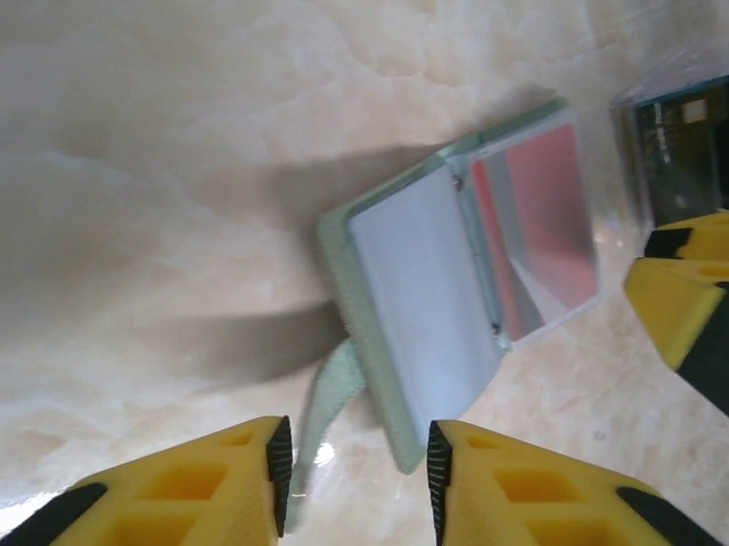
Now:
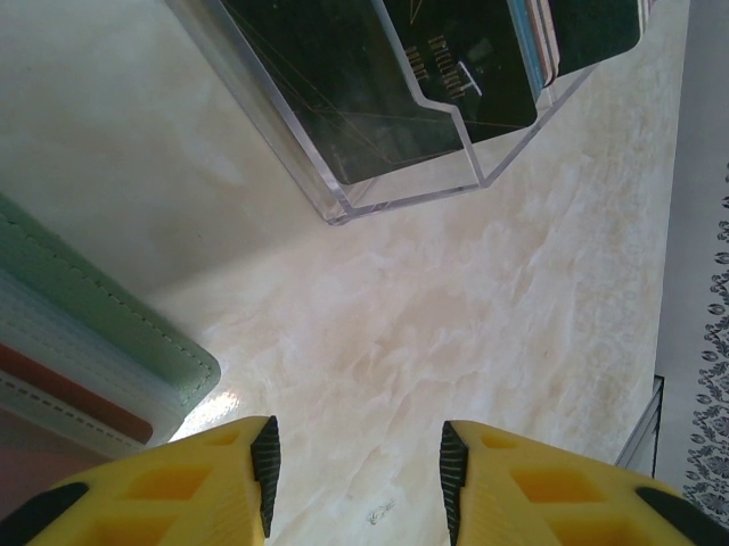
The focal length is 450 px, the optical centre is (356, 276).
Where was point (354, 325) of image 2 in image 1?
[621, 308]
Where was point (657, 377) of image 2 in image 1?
out of view
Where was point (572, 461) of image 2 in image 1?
on the gripper
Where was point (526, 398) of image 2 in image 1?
[676, 439]
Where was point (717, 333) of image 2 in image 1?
out of view
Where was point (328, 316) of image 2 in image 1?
[615, 295]
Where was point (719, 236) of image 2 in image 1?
out of view
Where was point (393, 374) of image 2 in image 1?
[626, 350]
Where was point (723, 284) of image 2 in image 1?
out of view
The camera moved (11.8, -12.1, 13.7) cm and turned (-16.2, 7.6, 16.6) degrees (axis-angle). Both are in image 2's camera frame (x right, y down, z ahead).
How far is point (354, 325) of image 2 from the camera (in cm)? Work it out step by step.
Same point in image 1: (621, 308)
Lens distortion: small
Corrected for the turn = (621, 308) rotated by (16.2, -7.6, -16.6) degrees = (536, 115)
Parallax in y = 115 - 325 = -210 px
Pixels from centre = 115 - 276 = -161 px
Depth = (focal length * move down - pixels from centre * move ahead) / parallax = (450 * (-12.1) - (-161) * 13.7) / (-210) = (-5445 - (-2205.7)) / (-210) = -3239.3 / (-210) = 15.4 cm
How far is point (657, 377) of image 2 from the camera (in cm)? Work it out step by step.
Same point in image 1: out of view, so can't triangulate
Depth by eye ~ 55.0 cm
